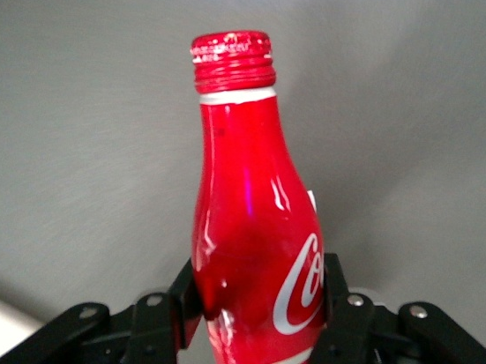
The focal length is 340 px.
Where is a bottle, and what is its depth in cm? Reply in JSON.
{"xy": [257, 242], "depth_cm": 10.3}
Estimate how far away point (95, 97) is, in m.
0.20
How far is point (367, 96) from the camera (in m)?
0.20
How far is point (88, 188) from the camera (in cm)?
20.7
